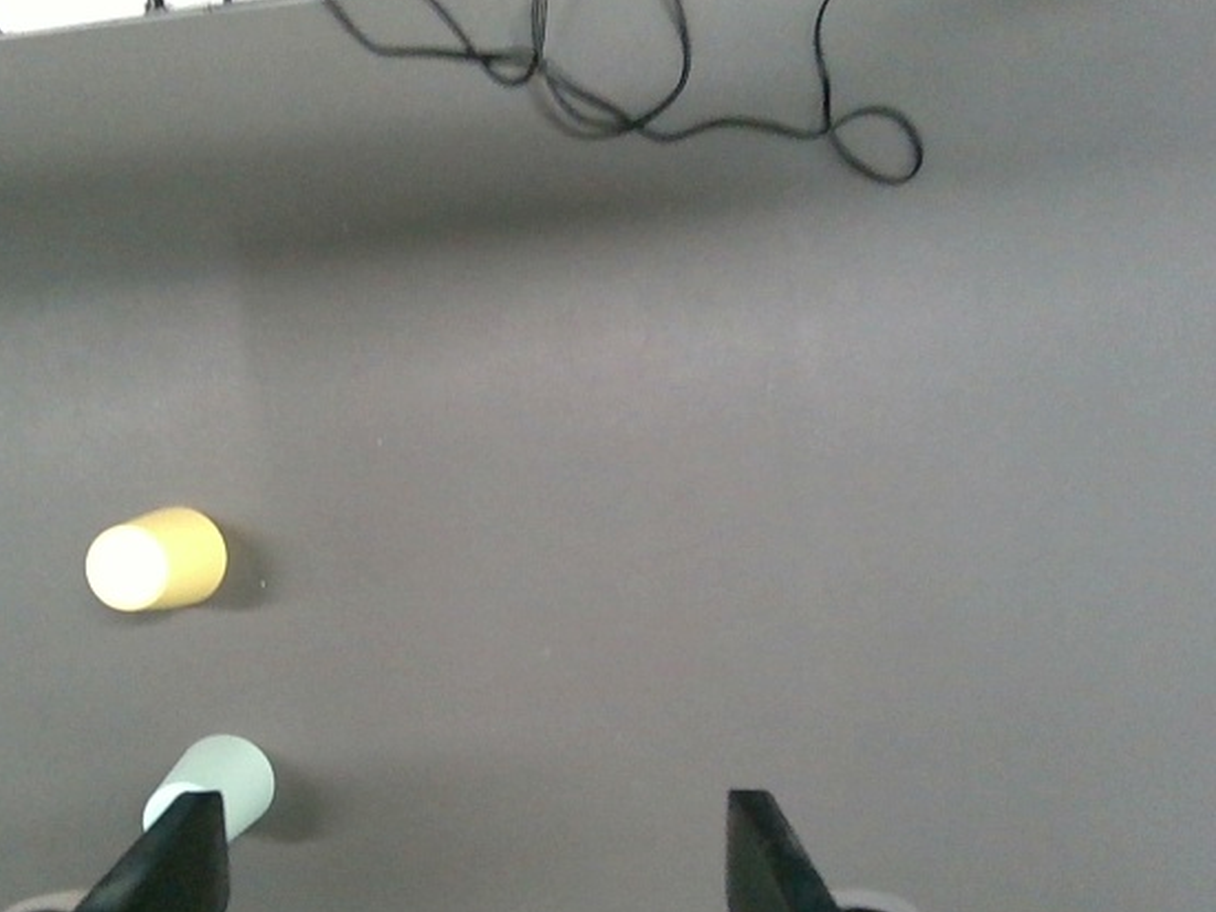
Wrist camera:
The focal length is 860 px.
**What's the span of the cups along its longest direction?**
103 mm.

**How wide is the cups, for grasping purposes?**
70 mm.

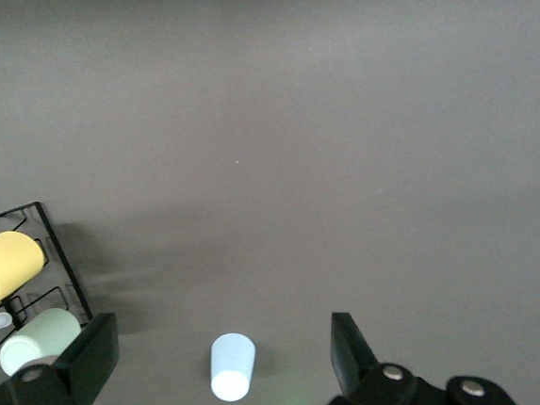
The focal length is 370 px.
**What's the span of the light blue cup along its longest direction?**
107 mm.

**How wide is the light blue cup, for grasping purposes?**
70 mm.

